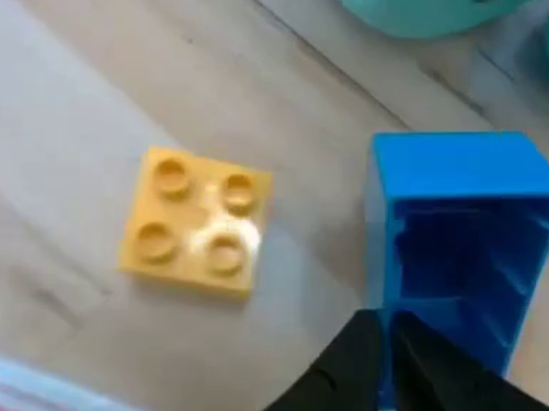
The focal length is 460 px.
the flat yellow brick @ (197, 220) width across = 3 centimetres
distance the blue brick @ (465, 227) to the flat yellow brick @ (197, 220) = 7 centimetres
